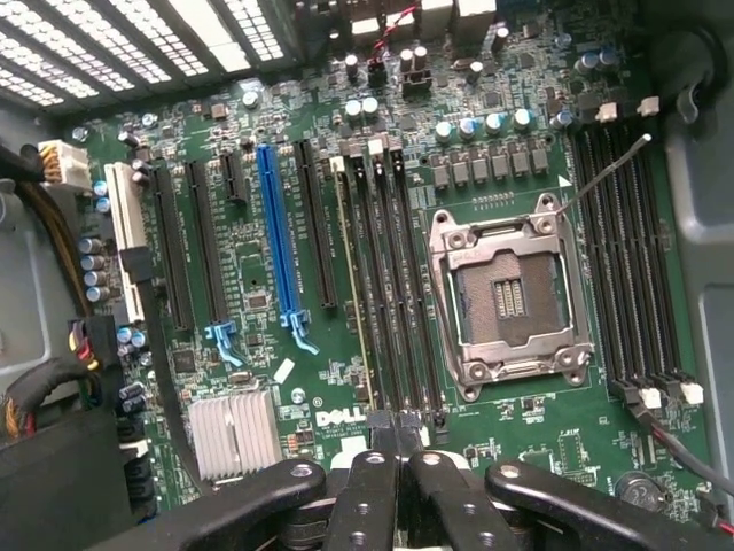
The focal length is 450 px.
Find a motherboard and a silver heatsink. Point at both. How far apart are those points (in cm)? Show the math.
Motherboard: at (513, 297), depth ≈ 23.9 cm
Silver heatsink: at (233, 427), depth ≈ 24.4 cm
Difference across the image ≈ 16.6 cm
Depth difference = 24.4 - 23.9 = 0.5 cm
Distance = √(difference across the image² + depth difference²) = √(16.6² + 0.5²) = 16.6 cm
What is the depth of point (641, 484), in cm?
23.2
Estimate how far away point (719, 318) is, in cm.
21.7
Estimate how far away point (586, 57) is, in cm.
22.8
